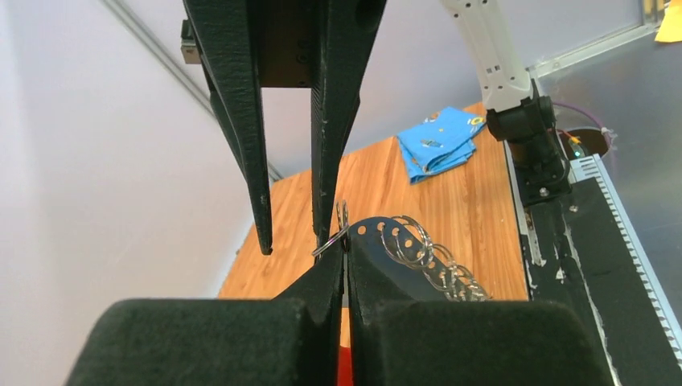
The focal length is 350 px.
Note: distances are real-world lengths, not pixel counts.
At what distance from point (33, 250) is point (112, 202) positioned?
0.164 metres

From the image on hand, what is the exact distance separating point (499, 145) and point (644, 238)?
29.9cm

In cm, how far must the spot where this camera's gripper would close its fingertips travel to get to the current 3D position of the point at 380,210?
59.3

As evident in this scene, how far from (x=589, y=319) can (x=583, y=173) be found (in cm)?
23.5

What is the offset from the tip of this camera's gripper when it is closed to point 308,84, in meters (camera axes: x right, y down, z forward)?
(-0.017, -0.070, 0.009)

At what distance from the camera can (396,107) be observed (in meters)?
0.908

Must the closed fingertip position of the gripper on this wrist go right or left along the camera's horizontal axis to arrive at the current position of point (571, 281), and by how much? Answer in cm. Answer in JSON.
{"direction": "right", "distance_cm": 28.0}

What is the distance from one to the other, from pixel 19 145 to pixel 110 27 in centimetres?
38.1

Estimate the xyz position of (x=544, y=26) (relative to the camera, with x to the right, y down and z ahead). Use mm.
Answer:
(413, -356, 716)

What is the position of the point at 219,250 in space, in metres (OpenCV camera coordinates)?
(-0.346, 0.147, 0.942)

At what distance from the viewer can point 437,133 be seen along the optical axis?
0.780m

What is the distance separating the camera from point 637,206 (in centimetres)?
44.4

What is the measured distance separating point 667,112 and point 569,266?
298 mm

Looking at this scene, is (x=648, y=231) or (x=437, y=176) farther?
(x=437, y=176)

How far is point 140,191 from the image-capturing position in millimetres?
805

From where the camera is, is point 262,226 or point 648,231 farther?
point 648,231

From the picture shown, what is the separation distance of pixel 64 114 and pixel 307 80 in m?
0.809

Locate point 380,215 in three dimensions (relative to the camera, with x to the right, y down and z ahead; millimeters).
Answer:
(70, 39, 726)

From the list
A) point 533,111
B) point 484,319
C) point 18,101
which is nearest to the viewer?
point 484,319

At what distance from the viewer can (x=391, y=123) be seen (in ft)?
3.094

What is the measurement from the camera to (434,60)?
0.810 meters

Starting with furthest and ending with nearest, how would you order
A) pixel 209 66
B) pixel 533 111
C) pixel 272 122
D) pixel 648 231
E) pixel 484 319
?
pixel 272 122 → pixel 533 111 → pixel 648 231 → pixel 209 66 → pixel 484 319

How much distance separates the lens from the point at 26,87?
26.51 inches

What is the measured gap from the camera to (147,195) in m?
0.817

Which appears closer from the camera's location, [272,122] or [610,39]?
[610,39]

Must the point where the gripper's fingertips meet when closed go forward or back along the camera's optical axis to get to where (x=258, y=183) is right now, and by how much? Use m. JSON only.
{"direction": "back", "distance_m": 0.039}

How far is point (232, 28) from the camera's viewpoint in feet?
0.311
